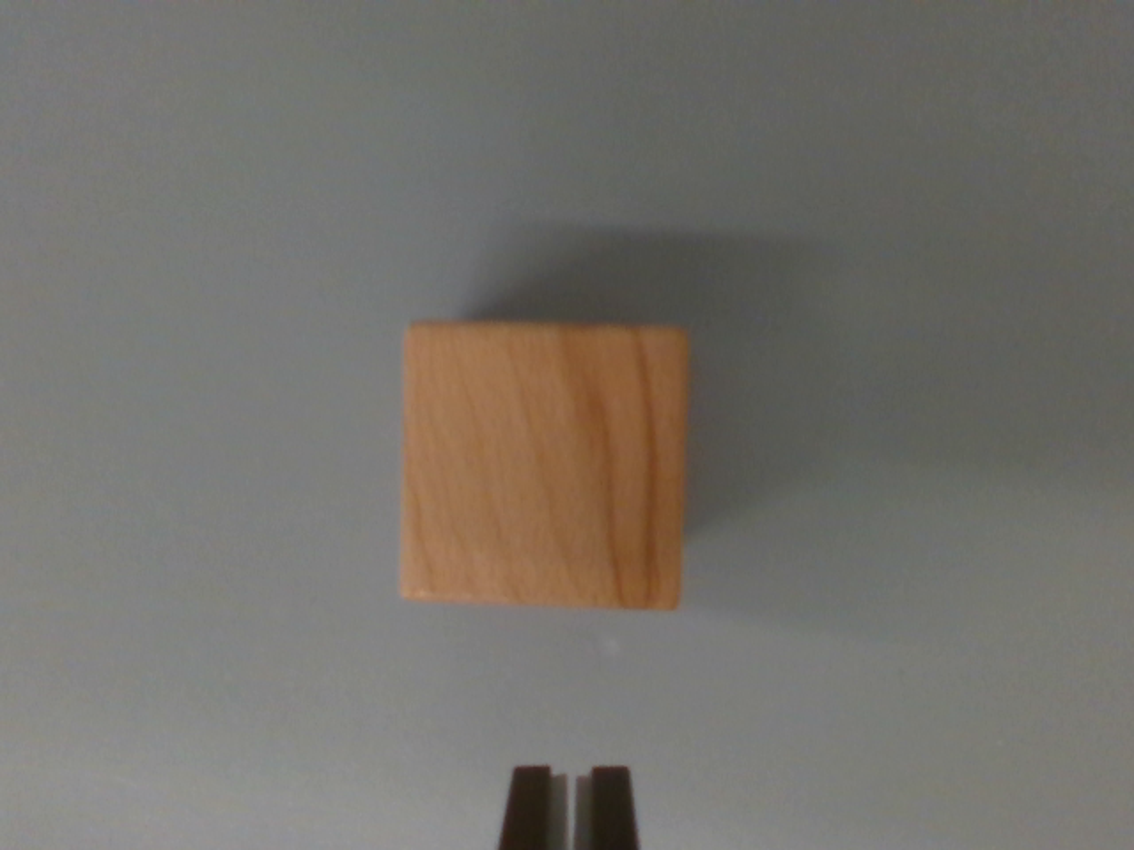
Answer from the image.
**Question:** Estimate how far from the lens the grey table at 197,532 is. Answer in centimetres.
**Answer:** Around 21.1 centimetres.

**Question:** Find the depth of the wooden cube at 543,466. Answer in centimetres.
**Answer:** It's about 16.7 centimetres away.

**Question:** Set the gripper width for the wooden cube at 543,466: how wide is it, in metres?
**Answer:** Somewhere near 0.044 metres.

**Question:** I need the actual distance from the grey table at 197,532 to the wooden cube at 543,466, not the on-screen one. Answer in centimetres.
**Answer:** 8.2 centimetres

